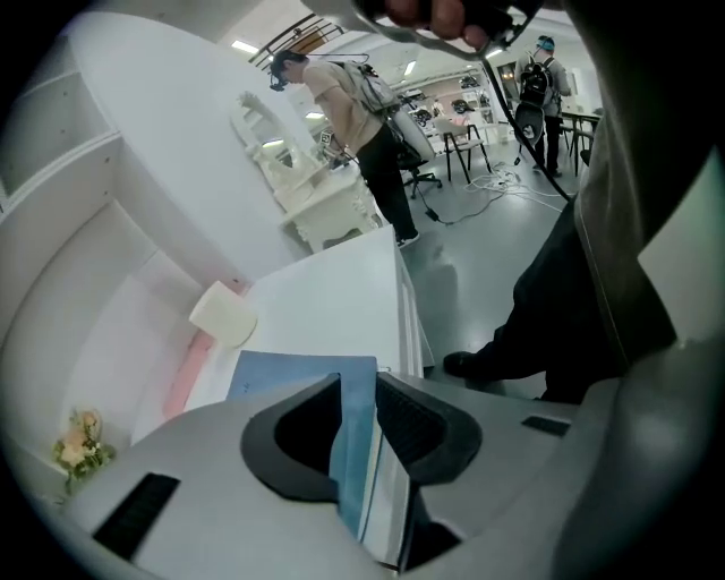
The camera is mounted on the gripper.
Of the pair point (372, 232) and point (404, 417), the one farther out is point (372, 232).
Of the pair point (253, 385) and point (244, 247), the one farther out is point (244, 247).
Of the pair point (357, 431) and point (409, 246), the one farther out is point (409, 246).
